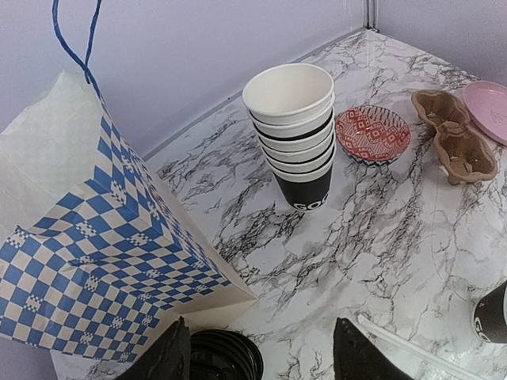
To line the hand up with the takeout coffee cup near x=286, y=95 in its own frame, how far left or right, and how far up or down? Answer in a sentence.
It's 0.029 m to the right and 0.071 m up in the gripper's frame.

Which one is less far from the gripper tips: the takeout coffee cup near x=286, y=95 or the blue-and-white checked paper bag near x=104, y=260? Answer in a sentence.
In the comparison of the takeout coffee cup near x=286, y=95 and the blue-and-white checked paper bag, the gripper's nearest is the blue-and-white checked paper bag.

